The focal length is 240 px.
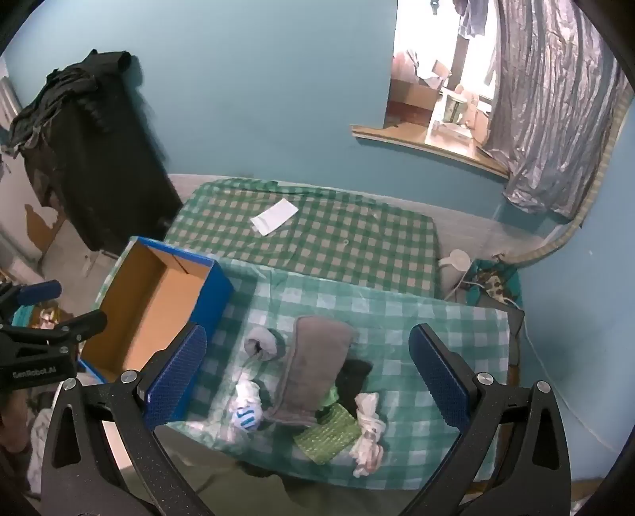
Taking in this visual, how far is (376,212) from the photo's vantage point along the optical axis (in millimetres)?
1009

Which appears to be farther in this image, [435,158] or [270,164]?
[270,164]

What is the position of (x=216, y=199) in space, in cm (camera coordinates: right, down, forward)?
(-44.3, -27.7, 111.0)

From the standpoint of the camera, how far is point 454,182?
2.689 ft

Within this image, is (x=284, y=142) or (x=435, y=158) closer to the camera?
(x=435, y=158)

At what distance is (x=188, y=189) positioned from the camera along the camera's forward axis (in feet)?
4.151

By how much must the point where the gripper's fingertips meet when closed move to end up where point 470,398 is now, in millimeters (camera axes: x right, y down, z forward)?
(51, 9, -73)

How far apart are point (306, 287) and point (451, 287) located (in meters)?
0.951

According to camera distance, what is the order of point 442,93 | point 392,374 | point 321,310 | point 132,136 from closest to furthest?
1. point 392,374
2. point 321,310
3. point 442,93
4. point 132,136

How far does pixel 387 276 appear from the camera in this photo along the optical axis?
0.869 metres

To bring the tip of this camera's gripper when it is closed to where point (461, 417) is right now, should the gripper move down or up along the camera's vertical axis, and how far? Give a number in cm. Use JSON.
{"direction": "down", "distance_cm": 1.8}

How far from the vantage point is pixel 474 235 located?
100.8cm

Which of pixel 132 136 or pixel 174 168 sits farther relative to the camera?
pixel 174 168

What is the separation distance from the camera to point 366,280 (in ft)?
2.832

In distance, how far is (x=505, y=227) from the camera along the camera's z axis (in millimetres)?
896

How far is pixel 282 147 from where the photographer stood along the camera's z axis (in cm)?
91.0

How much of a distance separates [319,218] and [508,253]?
3.517ft

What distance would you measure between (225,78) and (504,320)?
110.5 centimetres

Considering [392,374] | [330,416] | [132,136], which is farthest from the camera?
[132,136]

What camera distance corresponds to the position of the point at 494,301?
1043mm

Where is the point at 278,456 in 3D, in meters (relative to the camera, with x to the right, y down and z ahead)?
(-0.051, 0.344, 0.316)

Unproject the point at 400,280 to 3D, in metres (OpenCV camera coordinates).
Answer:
(0.341, 0.088, 0.854)

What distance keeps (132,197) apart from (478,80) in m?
1.690

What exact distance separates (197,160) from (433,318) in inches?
46.50

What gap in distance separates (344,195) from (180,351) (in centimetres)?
102.2

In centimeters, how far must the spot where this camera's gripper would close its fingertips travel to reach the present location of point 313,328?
30.1

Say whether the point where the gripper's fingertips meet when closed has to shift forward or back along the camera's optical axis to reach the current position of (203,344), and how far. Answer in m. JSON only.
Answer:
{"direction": "back", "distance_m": 0.026}
